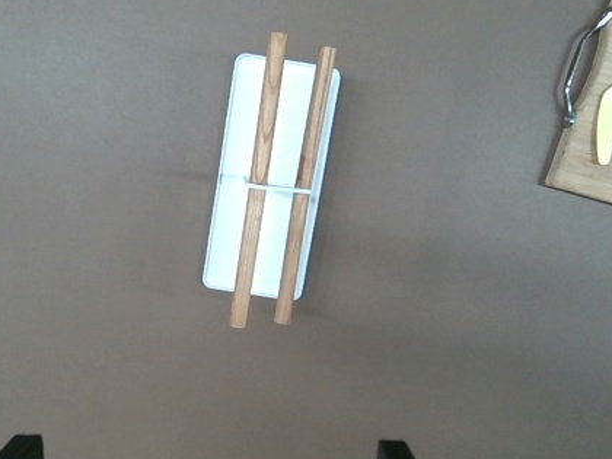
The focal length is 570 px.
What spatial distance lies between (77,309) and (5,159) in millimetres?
173

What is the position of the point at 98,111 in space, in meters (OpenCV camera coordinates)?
(-0.210, -0.119, 0.558)

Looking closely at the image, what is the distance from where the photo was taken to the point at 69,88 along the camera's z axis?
552 millimetres

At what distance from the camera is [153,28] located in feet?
1.82

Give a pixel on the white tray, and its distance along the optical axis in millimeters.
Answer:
(228, 223), 575 millimeters

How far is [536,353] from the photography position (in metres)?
0.64

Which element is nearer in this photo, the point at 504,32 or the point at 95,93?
the point at 95,93

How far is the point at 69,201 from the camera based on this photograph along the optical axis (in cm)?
56.5

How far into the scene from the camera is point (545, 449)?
65.9 cm

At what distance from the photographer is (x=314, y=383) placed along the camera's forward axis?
0.62 m

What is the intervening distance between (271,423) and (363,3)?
451 millimetres

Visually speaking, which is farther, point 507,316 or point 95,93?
point 507,316

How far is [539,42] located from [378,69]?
0.539 ft

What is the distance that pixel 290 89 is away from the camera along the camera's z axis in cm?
56.7

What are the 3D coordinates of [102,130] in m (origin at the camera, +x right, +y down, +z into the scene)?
(-0.207, -0.101, 0.561)

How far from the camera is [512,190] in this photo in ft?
2.02

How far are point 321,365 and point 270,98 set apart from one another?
0.30m
